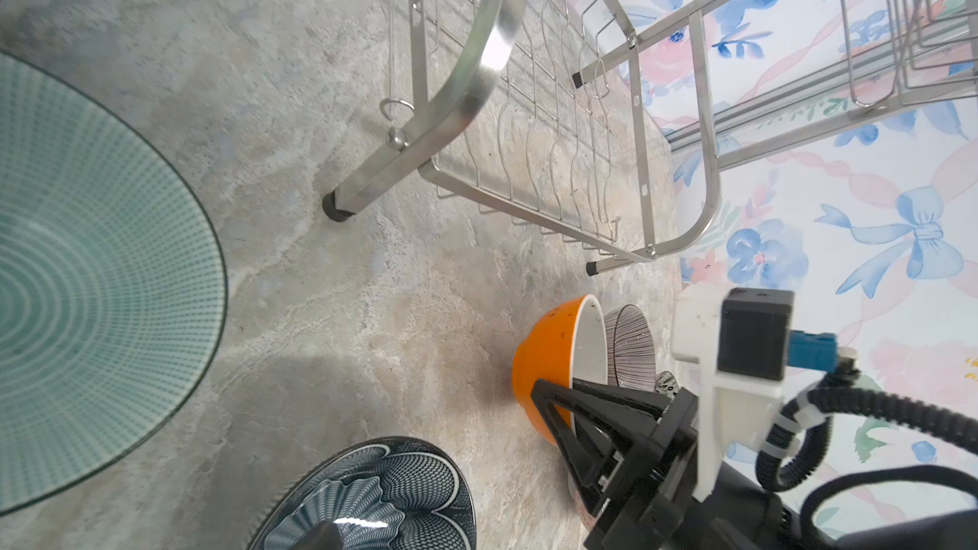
Is the teal bowl at pixel (x=113, y=272) within the 40 centimeters mark from the gripper's fingertips when measured in a straight line? Write 1 for yes and 0 for no.

1

Pretend the robot grabs the teal bowl at pixel (x=113, y=272) and brings it to the orange bowl at pixel (x=559, y=354). Does the gripper carry it left or right in the frame?

right

If the orange bowl at pixel (x=559, y=354) is the reference, is the teal bowl at pixel (x=113, y=272) closer to the camera or farther away?

closer

